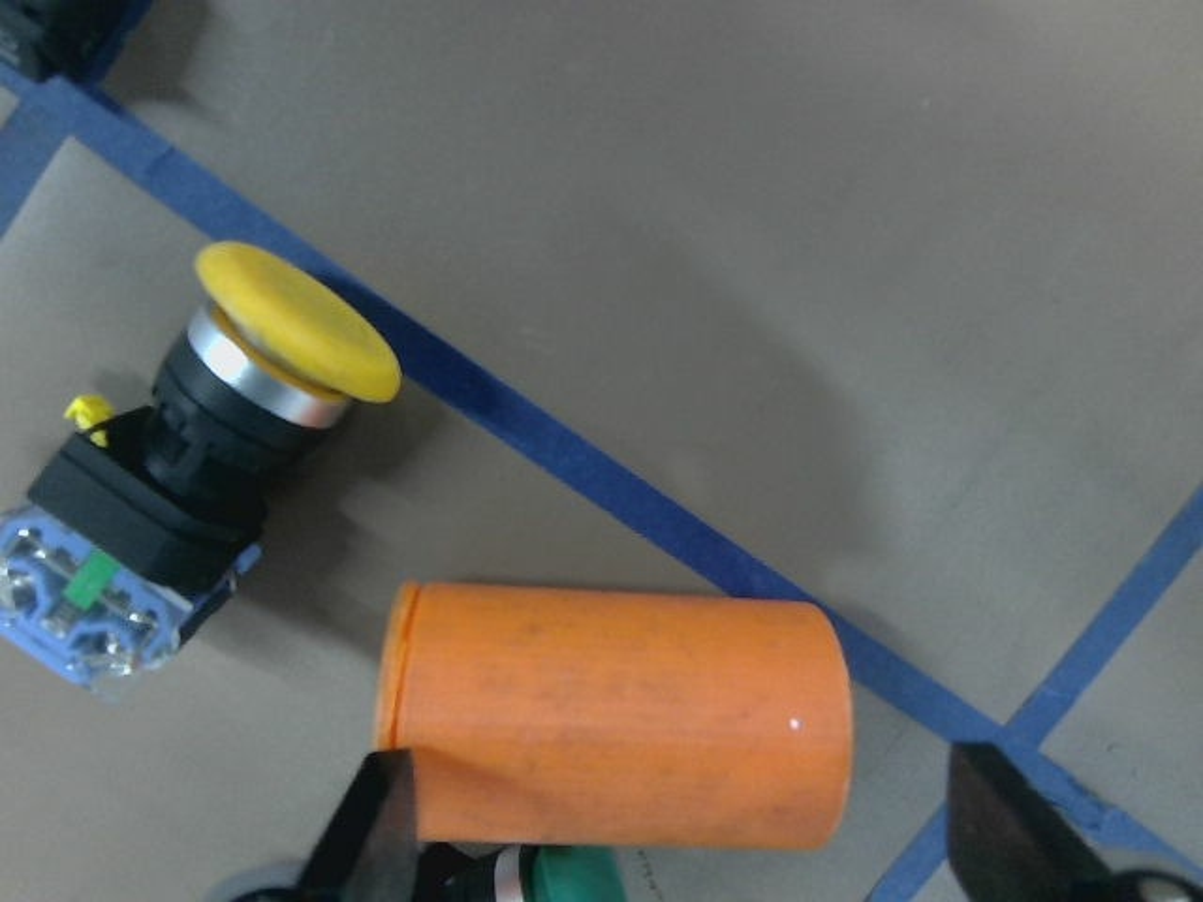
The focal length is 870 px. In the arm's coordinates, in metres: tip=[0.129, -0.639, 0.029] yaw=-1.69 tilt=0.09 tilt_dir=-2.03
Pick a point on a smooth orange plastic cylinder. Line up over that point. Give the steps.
Smooth orange plastic cylinder: pixel (611, 715)
Where the gripper would land: (674, 766)
Error right in the image ≈ -0.012 m
Error up in the image ≈ 0.016 m
Image right, in the arm's axes = (cos(yaw), sin(yaw)) = (cos(-1.69), sin(-1.69)) = (-0.119, -0.993)
Image up, in the arm's axes = (-sin(yaw), cos(yaw)) = (0.993, -0.119)
Move = error right * image right + error up * image up = -0.012 * (-0.119, -0.993) + 0.016 * (0.993, -0.119) = (0.017, 0.010) m
New position = tip + move = (0.129, -0.639) + (0.017, 0.010) = (0.146, -0.629) m
Distance to move = sqrt(0.017^2 + 0.010^2) = 0.01972 m
Lined up already (within 0.02 m)? 0.01972 < 0.02, so yes
